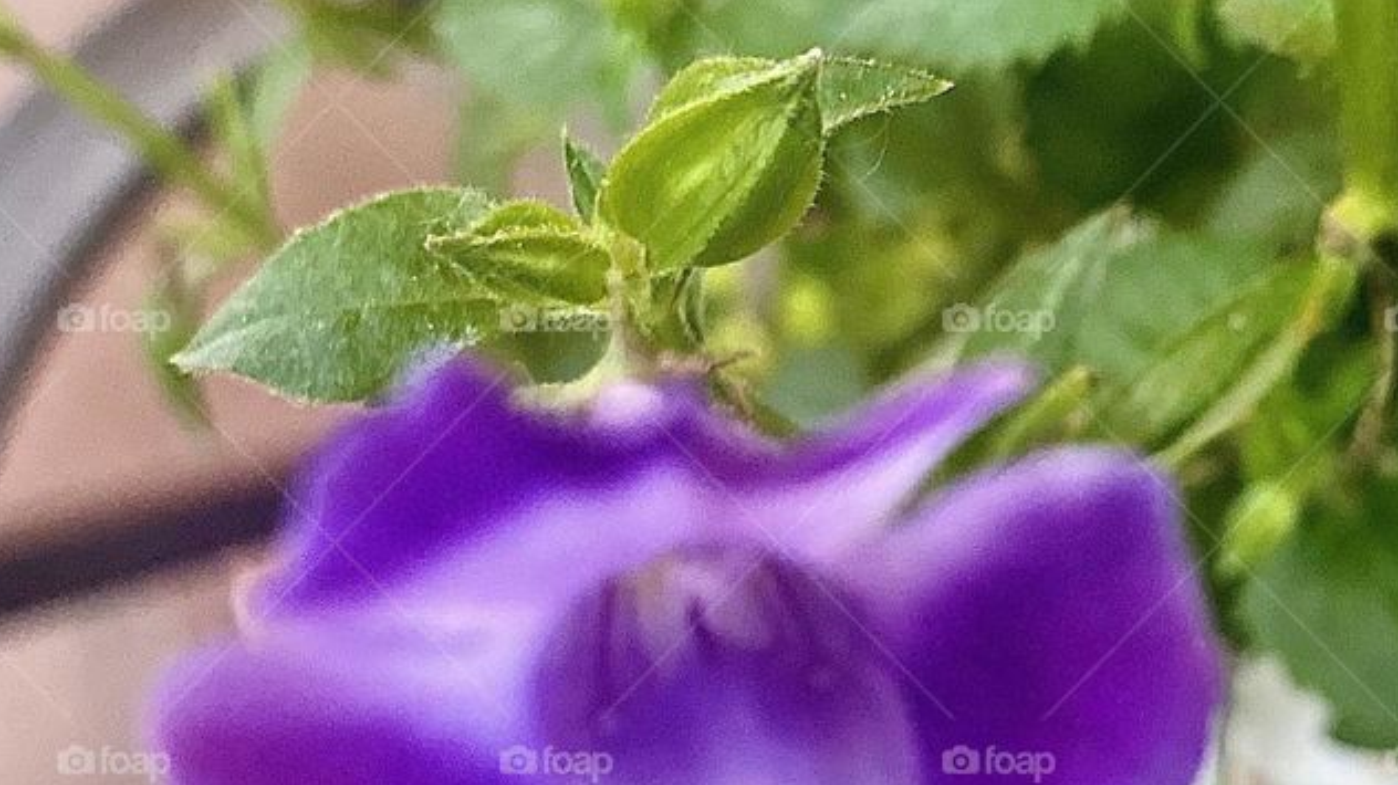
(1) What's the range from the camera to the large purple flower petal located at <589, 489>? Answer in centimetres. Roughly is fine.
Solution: 12 centimetres.
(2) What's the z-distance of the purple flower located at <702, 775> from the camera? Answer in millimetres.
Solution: 136 millimetres.
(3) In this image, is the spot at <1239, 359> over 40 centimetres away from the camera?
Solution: No.
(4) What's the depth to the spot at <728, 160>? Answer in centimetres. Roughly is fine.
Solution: 13 centimetres.
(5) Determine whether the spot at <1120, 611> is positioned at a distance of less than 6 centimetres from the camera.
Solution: No.
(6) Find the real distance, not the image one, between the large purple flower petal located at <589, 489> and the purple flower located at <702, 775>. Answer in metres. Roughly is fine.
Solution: 0.02 metres.
